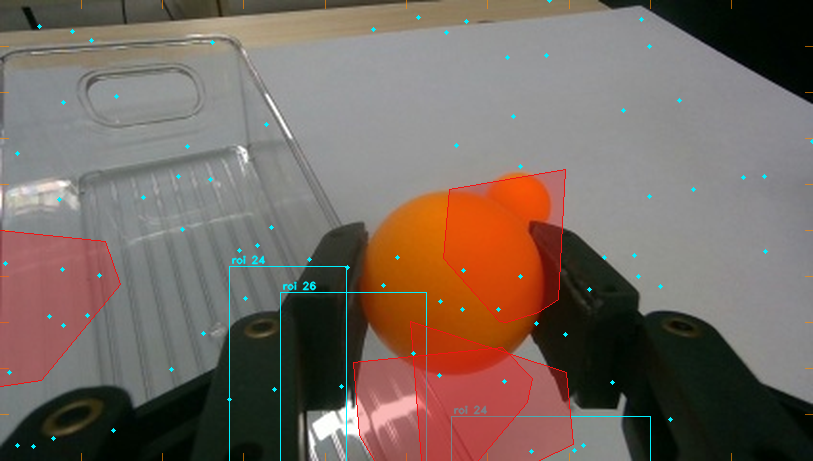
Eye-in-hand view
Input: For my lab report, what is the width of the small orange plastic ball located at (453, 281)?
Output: 0.032 metres
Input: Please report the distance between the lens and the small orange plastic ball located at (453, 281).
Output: 0.070 metres
